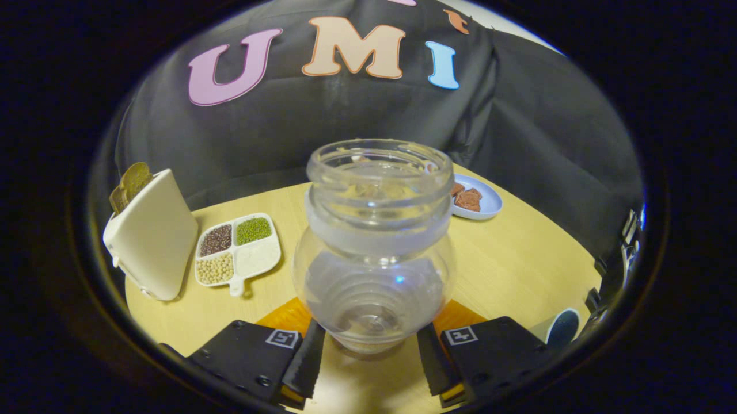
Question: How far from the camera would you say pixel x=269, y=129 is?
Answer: ~42.1 centimetres.

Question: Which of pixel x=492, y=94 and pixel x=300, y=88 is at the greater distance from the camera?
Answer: Pixel x=492, y=94.

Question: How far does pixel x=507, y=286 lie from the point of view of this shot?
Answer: ~21.3 centimetres.

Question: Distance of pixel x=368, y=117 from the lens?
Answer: ~53.4 centimetres.

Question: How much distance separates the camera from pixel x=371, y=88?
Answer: ~47.0 centimetres.

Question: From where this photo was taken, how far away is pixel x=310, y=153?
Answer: ~53.1 centimetres.

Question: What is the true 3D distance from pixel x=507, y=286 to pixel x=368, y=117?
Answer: ~62.2 centimetres.

